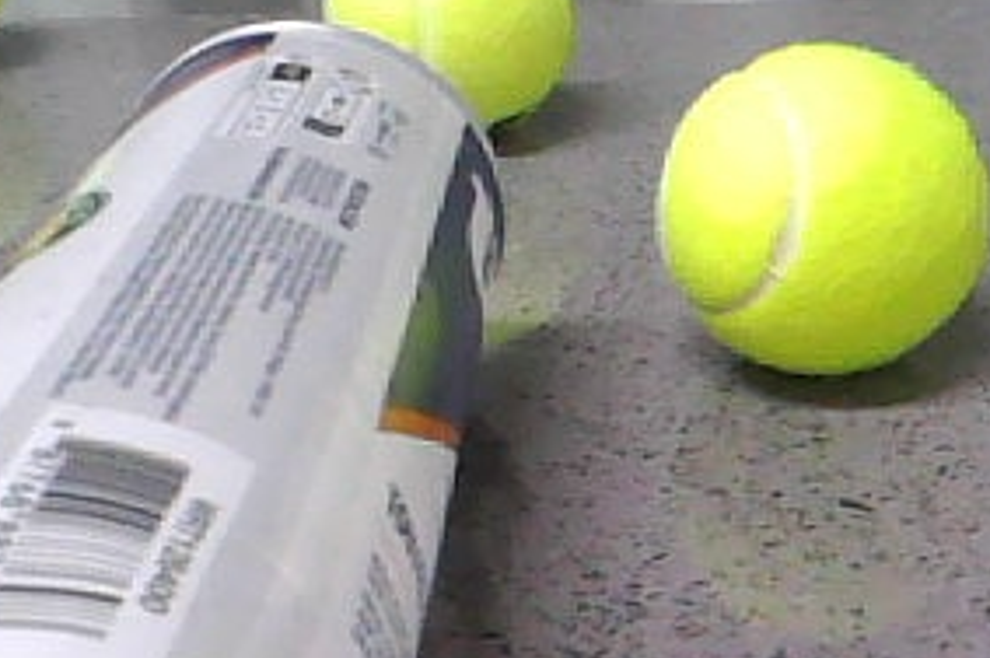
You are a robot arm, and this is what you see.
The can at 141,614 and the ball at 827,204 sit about 0.173 meters from each other.
